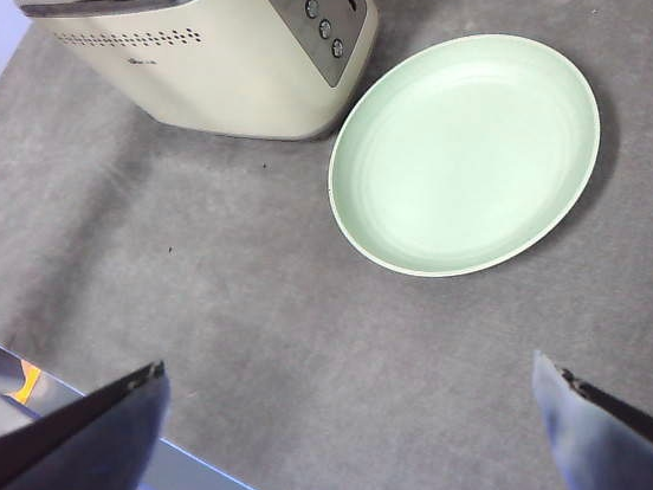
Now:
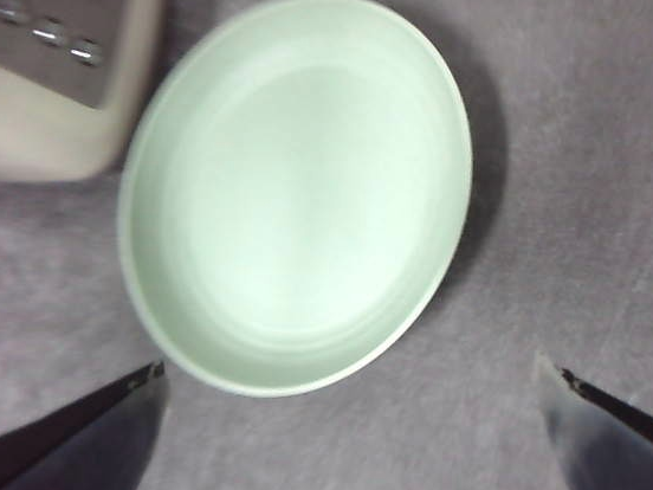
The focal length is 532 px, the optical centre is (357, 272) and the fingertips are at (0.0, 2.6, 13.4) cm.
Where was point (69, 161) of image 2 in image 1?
[295, 123]
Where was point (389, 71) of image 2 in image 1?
[544, 86]
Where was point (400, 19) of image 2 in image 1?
[558, 54]
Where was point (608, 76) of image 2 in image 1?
out of view
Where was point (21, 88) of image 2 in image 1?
[302, 60]
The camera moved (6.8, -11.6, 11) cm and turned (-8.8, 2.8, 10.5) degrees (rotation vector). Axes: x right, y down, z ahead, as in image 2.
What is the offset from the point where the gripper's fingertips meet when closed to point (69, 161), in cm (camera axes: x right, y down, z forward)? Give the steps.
Match in image 1: (295, 123)
Lens distortion: small
Without the rotation = (295, 123) rotated by (8.8, -2.8, -10.5) degrees = (229, 46)
Parallax in x = 229 − 69 = 160 px
Pixels from centre = 229 − 357 = -128 px
Depth = (focal length × move right − pixels from centre × move ahead) / parallax = (532 × 6.8 − (-128) × 11) / 160 = (3617.6 − (-1408)) / 160 = 5025.6 / 160 = 31.4 cm
Right of the camera = (x − centre x) × depth / focal length = (69 − 357) × 31.4 / 532 = -17.0 cm
Down from the camera = (y − centre y) × depth / focal length = (161 − 272) × 31.4 / 532 = -6.6 cm
Offset = (right, down, depth) − fingertips = (-17.0, -6.6, 31.4) − (0.0, 2.6, 13.4) = (-17.0, -9.2, 18.0) cm
Is that point where the fingertips would close? no
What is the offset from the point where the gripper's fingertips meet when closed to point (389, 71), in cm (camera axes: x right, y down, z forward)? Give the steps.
Match in image 1: (544, 86)
Lens distortion: small
Without the rotation = (544, 86) rotated by (8.8, -2.8, -10.5) degrees = (481, -39)
Parallax in y = -39 − 71 = -110 px
Pixels from centre = -39 − 272 = -311 px
Depth = (focal length × move down − pixels from centre × move ahead) / parallax = (532 × (-11.6) − (-311) × 11) / (-110) = (-6171.2 − (-3421)) / (-110) = -2750.2 / (-110) = 25.0 cm
Right of the camera = (x − centre x) × depth / focal length = (389 − 357) × 25.0 / 532 = 1.5 cm
Down from the camera = (y − centre y) × depth / focal length = (71 − 272) × 25.0 / 532 = -9.4 cm
Offset = (right, down, depth) − fingertips = (1.5, -9.4, 25.0) − (0.0, 2.6, 13.4) = (1.5, -12.0, 11.6) cm
Is that point where the fingertips would close? no
